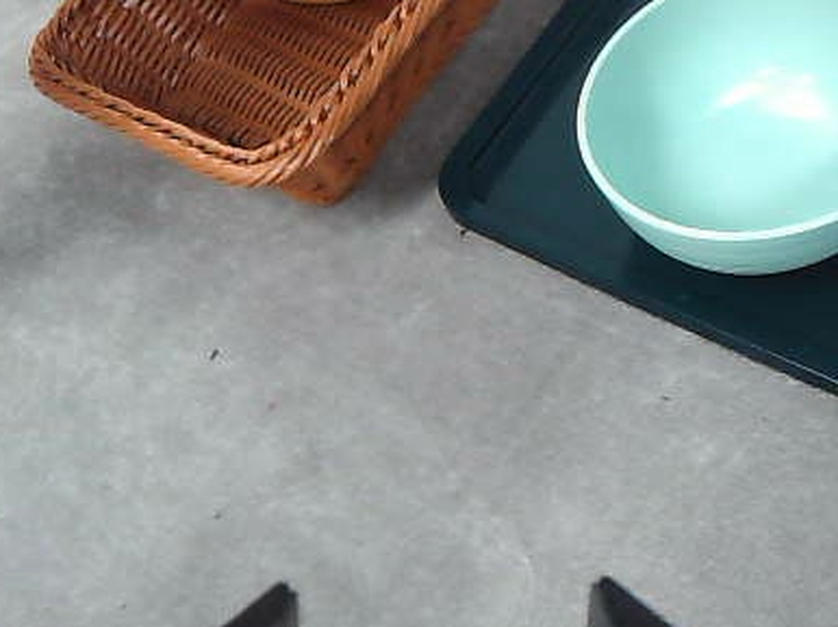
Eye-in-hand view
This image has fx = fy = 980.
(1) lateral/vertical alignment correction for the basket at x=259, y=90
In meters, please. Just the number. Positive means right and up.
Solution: (-0.088, +0.030)
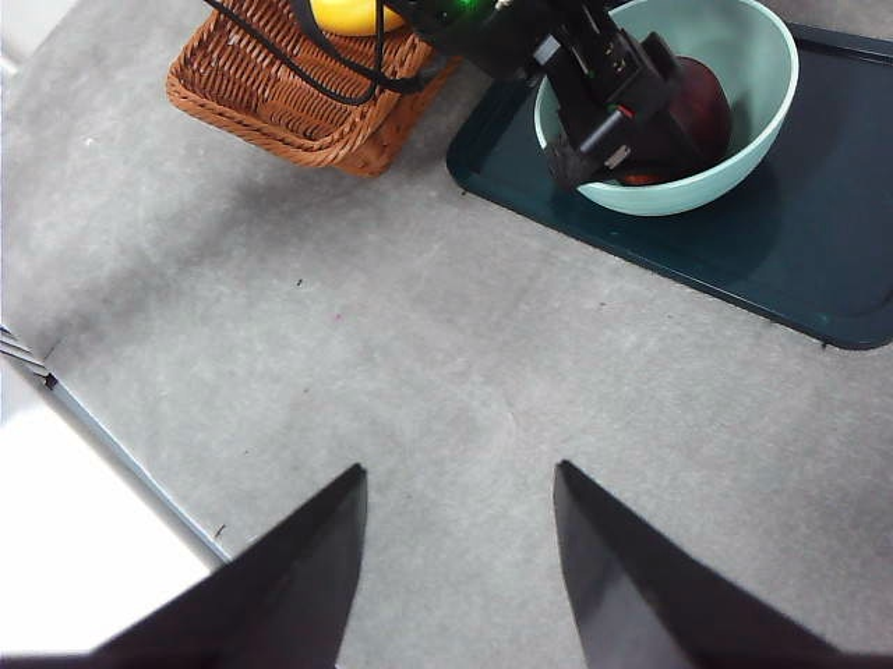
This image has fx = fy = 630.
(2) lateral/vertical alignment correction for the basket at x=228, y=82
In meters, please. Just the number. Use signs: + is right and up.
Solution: (-0.169, +0.075)
